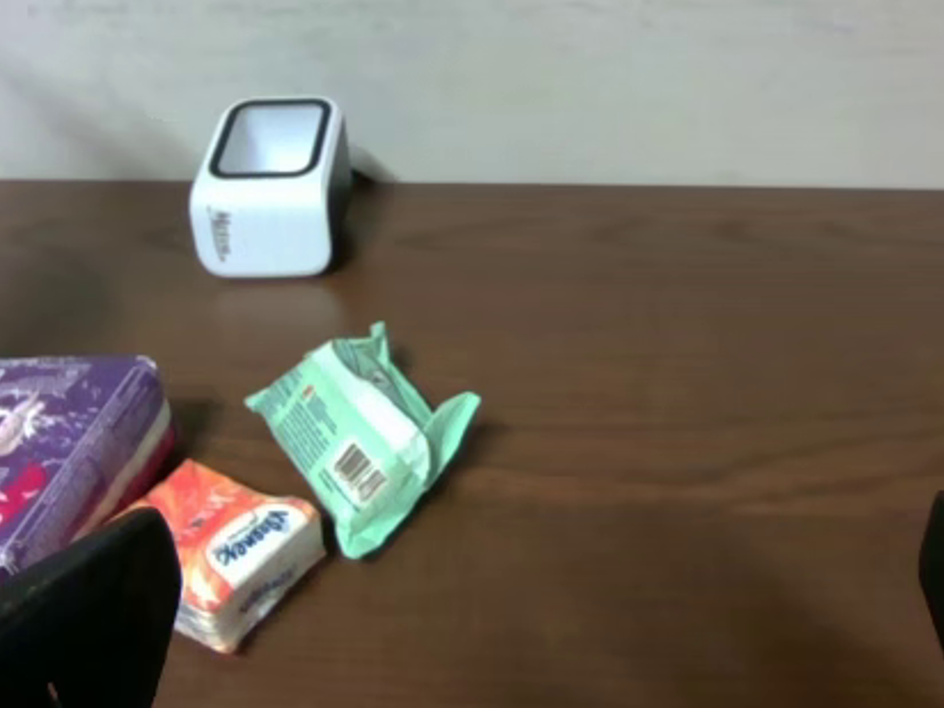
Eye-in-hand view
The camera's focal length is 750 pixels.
<question>The pale green packet at 370,447: nearer than 10 centimeters to the end effector's fingertips? Write 1 for yes and 0 for no.</question>
<answer>0</answer>
<question>how far in front of the tool tip is the orange-red packet at 248,532, along the approach
Measure in centimetres. Leave out the unit.</question>
<answer>13.3</answer>
<question>teleop check: sideways distance from claw to the orange-red packet at 248,532 (centimetres)? Leave out the unit. Use signs: + is right.</question>
<answer>-10.2</answer>
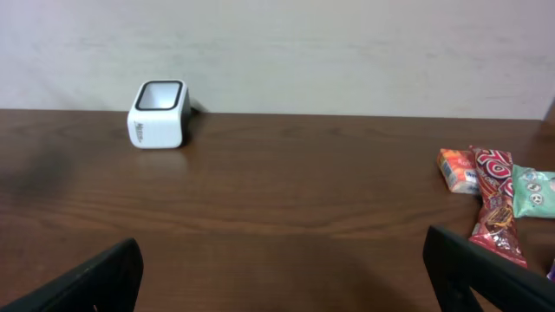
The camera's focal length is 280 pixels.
<question>The orange packet: nearer than 90 centimeters to the end effector's fingertips? Write 1 for yes and 0 for no.</question>
<answer>1</answer>
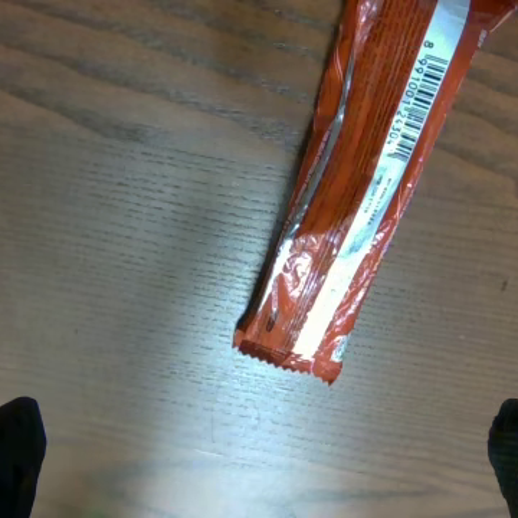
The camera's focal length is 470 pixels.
<question>The orange packet: nearer than 5.4 centimeters to the end effector's fingertips? Write 1 for yes and 0 for no.</question>
<answer>0</answer>
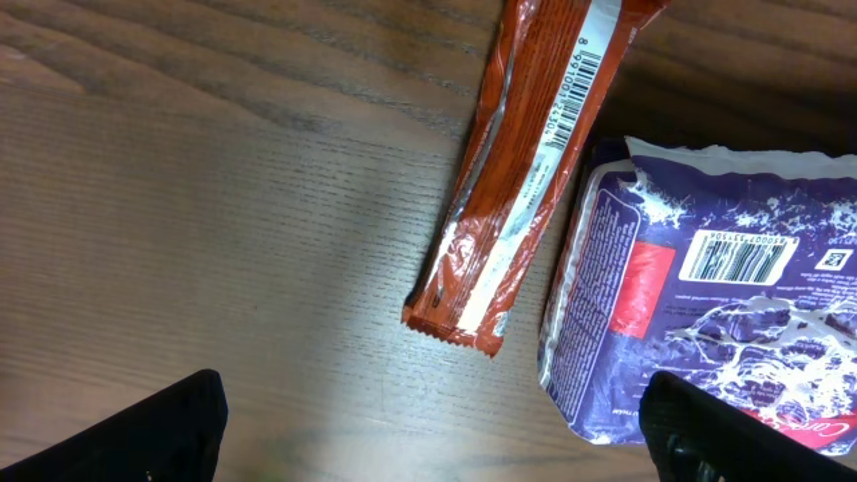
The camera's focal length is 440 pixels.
<question>The purple packet at 703,293: nearer than 19 centimeters to the end effector's fingertips? Write 1 for yes and 0 for no.</question>
<answer>1</answer>
